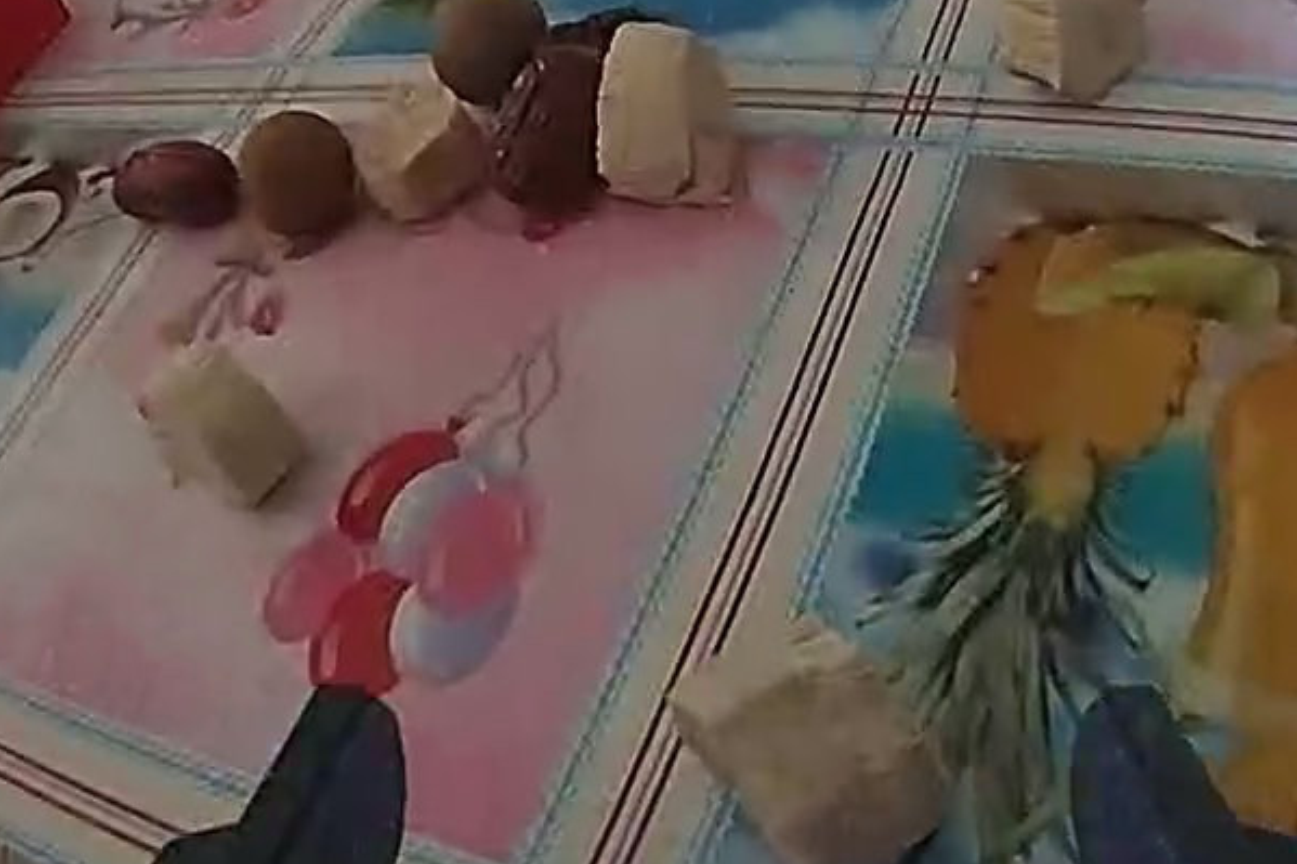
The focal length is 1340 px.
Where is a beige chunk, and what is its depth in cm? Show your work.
Location: (806, 728)
Endpoints: (742, 807), (893, 687)
Apparent span = √((893 − 742)² + (807 − 687)²) = 193 px
Real span ≈ 1.9 cm
Distance = focal length × real span / apparent span = 1340 × 1.9 / 193 = 13.2 cm
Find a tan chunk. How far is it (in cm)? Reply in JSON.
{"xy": [1070, 24], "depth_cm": 20.0}
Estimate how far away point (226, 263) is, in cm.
23.5
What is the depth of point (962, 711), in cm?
14.6
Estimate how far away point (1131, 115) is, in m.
0.204
